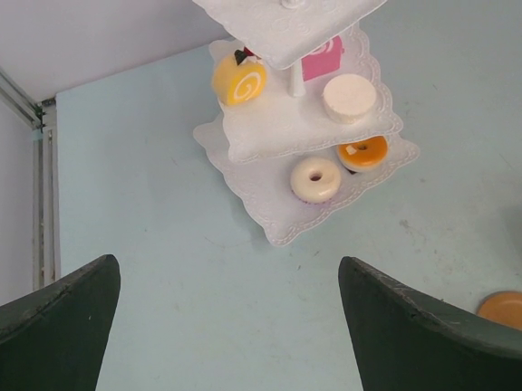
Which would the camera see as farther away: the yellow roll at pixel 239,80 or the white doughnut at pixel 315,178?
the white doughnut

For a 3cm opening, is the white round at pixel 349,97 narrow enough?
no

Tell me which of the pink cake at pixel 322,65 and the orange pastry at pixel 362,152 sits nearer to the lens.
the pink cake

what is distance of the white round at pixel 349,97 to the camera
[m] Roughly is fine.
0.43m

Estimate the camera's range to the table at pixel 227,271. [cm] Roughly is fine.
54cm

